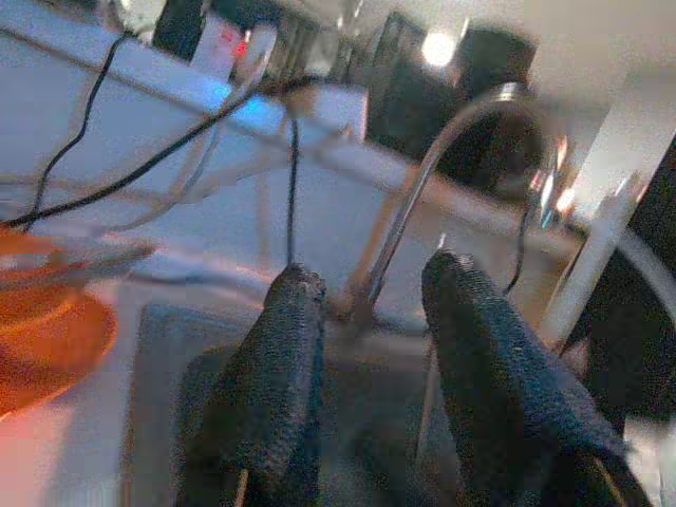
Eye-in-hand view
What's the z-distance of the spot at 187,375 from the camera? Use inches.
13.7 inches or so.
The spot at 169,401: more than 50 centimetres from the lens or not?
No
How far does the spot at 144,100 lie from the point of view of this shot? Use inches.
About 15.7 inches.
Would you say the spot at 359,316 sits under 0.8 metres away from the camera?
Yes
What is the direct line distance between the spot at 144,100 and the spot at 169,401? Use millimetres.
Around 276 millimetres, point to point.
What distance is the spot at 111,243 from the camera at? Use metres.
Somewhere near 0.438 metres.
